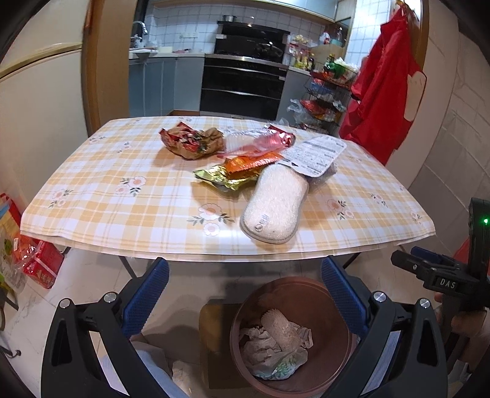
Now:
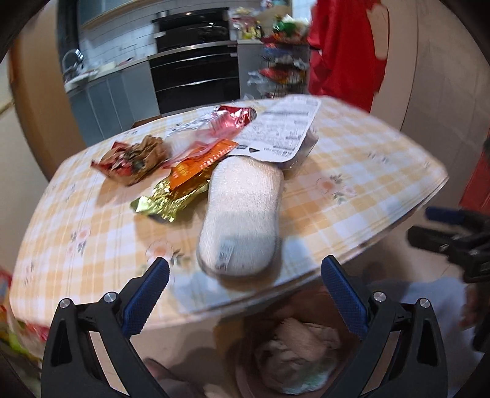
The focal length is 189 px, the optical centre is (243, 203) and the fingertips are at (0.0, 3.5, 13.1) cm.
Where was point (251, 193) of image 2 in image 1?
[287, 190]
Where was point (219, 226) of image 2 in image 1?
[263, 204]
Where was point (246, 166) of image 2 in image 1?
[288, 173]
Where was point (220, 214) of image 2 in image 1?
[265, 196]
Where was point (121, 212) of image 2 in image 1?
[178, 176]
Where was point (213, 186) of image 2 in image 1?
[263, 179]
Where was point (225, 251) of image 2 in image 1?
[264, 219]
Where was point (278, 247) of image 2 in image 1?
[295, 230]
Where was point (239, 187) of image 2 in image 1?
[280, 184]
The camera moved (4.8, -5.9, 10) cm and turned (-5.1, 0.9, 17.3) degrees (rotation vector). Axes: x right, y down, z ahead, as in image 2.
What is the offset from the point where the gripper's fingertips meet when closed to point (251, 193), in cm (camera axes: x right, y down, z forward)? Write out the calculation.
In image 1: (287, 190)
Lens distortion: small
Corrected for the turn = (287, 190) rotated by (5.1, -0.9, -17.3) degrees = (276, 161)
Disparity in y = 161 - 193 = -32 px
Pixels from centre = 161 - 203 = -42 px
Depth = (focal length * move down - pixels from centre * move ahead) / disparity = (189 * (-5.9) - (-42) * 10) / (-32) = (-1115.1 - (-420)) / (-32) = -695.1 / (-32) = 21.7 cm
Right of the camera = (x - centre x) * depth / focal length = (251 - 243) * 21.7 / 189 = 0.9 cm
Down from the camera = (y - centre y) * depth / focal length = (193 - 203) * 21.7 / 189 = -1.1 cm
Offset = (right, down, depth) - fingertips = (0.9, -1.1, 21.7) - (0.0, 3.5, 13.1) = (0.9, -4.6, 8.6) cm
Would the fingertips close on that exact spot? no
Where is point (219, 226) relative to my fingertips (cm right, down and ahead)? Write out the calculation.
In image 1: (263, 204)
Lens distortion: small
Corrected for the turn = (263, 204) rotated by (5.1, -0.9, -17.3) degrees = (257, 182)
Disparity in y = 182 - 226 = -44 px
Pixels from centre = 182 - 203 = -21 px
Depth = (focal length * move down - pixels from centre * move ahead) / disparity = (189 * (-5.9) - (-21) * 10) / (-44) = (-1115.1 - (-210)) / (-44) = -905.1 / (-44) = 20.6 cm
Right of the camera = (x - centre x) * depth / focal length = (219 - 243) * 20.6 / 189 = -2.6 cm
Down from the camera = (y - centre y) * depth / focal length = (226 - 203) * 20.6 / 189 = 2.5 cm
Offset = (right, down, depth) - fingertips = (-2.6, 2.5, 20.6) - (0.0, 3.5, 13.1) = (-2.6, -1.0, 7.5) cm
Would the fingertips close on that exact spot? no
